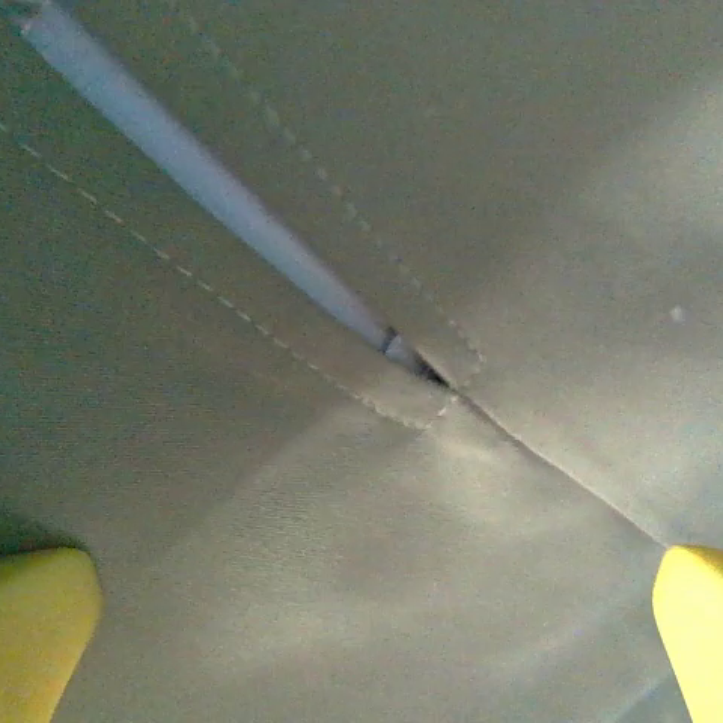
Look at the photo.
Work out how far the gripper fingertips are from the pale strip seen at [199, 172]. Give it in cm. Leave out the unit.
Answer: 6.5
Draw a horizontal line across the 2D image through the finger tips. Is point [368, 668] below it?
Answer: yes
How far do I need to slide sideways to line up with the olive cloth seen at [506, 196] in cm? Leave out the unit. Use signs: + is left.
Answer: -2.4
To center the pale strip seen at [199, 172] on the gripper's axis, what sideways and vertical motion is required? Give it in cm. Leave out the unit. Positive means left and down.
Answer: [2.1, -6.0]
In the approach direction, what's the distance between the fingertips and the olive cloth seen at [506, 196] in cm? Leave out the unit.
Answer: 3.5
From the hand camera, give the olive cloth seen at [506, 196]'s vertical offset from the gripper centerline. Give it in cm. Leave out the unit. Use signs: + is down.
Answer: -5.2
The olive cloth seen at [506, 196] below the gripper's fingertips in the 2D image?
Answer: no
